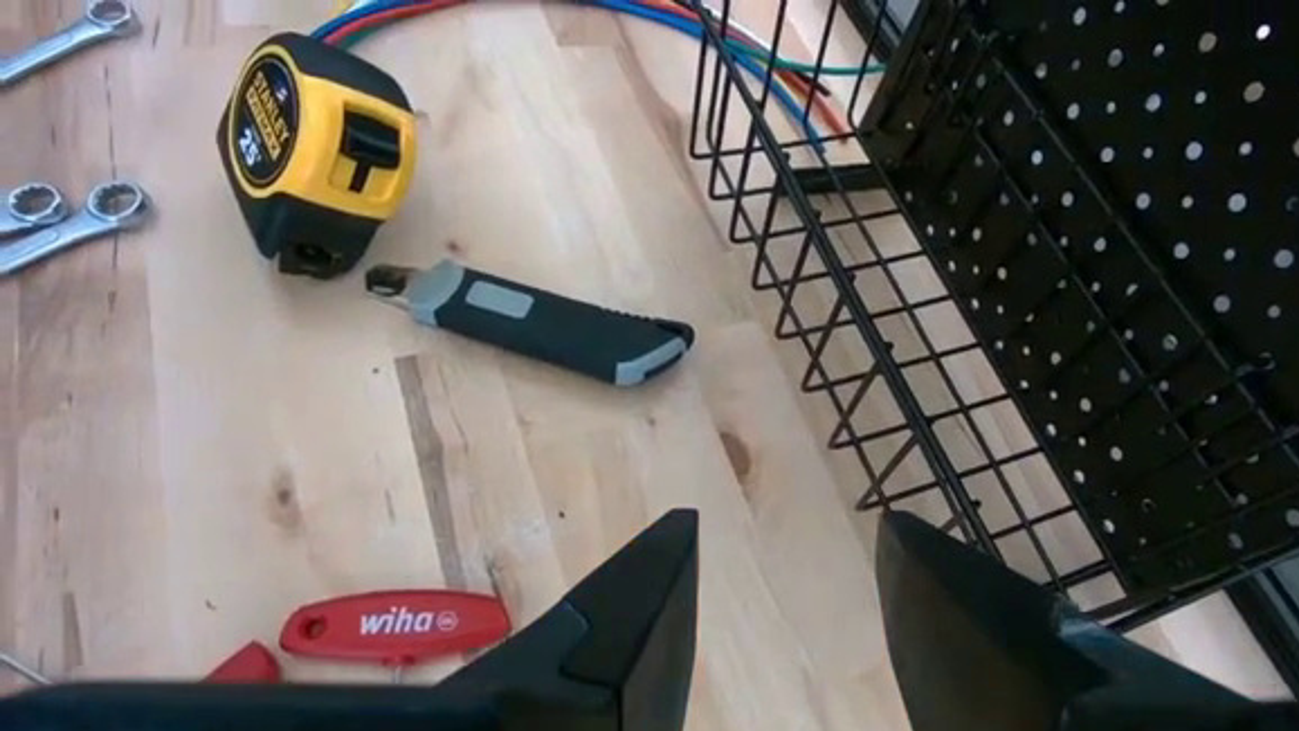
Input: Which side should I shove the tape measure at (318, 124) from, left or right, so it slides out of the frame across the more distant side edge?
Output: left
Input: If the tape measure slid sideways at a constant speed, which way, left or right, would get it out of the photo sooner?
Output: left
